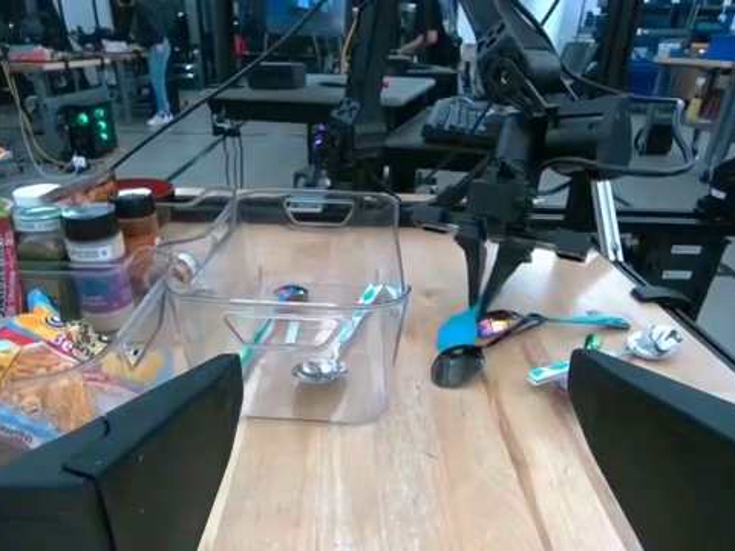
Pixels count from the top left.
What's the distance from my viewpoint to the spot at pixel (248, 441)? 13.7 inches
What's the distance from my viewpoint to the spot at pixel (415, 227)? 29.5 inches
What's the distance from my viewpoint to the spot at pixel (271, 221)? 29.6 inches
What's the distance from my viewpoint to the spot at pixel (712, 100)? 173.0 inches
